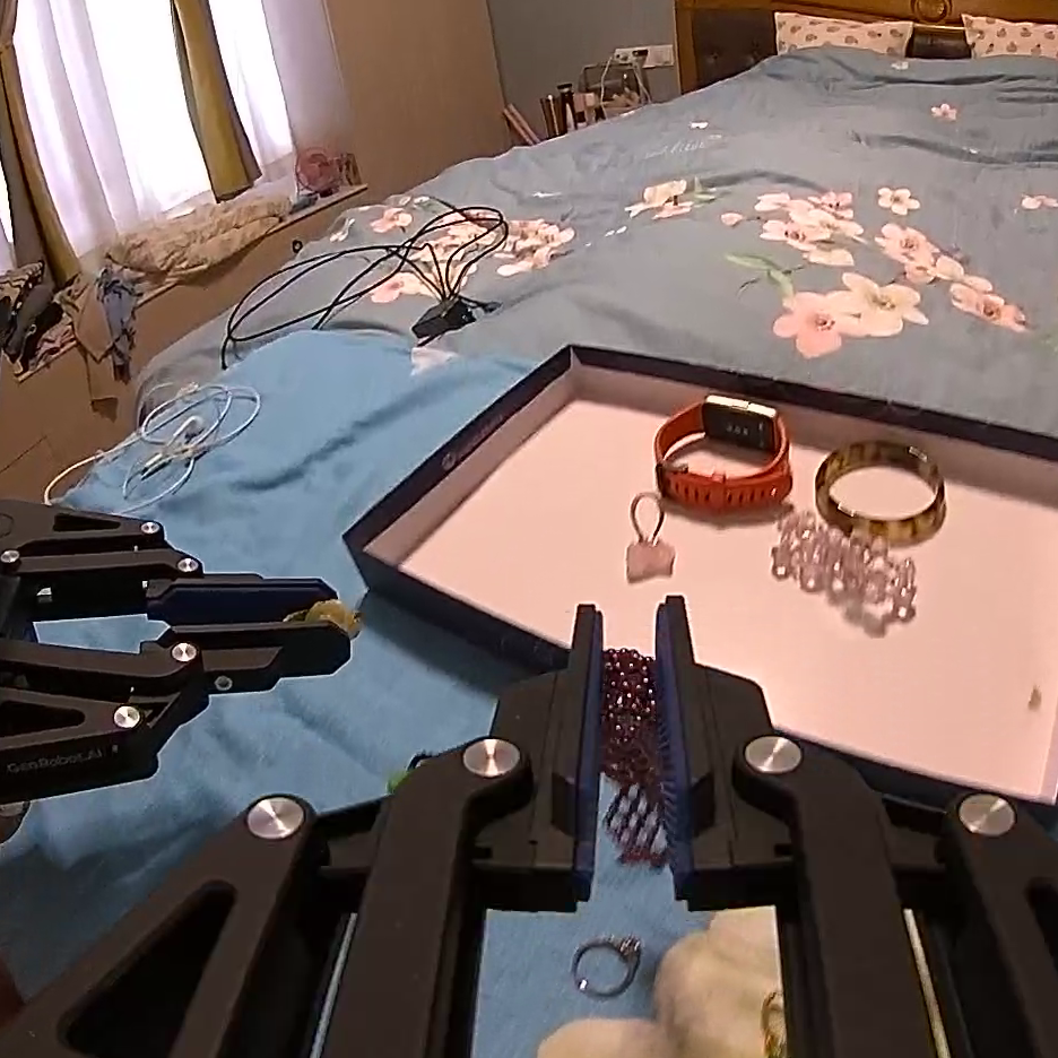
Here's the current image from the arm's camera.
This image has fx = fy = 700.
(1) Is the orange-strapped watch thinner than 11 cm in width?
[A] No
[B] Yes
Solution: B
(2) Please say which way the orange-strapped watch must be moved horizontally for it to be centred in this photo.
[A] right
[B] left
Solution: B
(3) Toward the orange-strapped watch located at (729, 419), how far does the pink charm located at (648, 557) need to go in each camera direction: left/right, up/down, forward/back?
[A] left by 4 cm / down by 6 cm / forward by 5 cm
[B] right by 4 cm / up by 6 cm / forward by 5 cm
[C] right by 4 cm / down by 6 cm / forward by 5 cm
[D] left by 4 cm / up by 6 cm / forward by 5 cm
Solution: B
